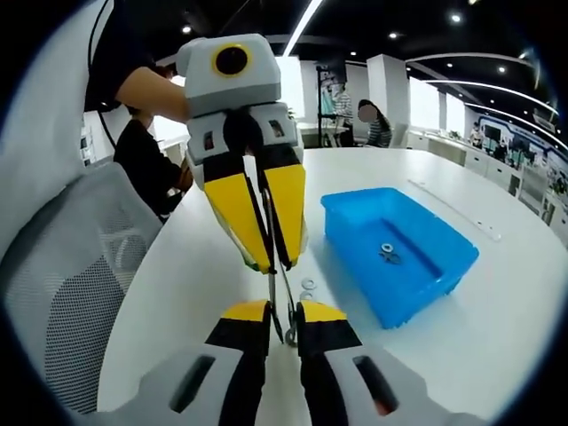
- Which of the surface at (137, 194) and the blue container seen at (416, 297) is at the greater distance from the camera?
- the surface at (137, 194)
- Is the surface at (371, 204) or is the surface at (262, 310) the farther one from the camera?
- the surface at (371, 204)
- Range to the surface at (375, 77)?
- ~302.7 cm
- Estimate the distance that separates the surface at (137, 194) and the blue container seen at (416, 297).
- ~40.5 cm
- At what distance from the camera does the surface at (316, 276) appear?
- ~18.7 cm
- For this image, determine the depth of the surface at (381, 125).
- ~171.3 cm
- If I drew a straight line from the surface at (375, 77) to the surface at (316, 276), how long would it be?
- ~476.4 cm
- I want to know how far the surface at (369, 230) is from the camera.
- ~24.4 cm
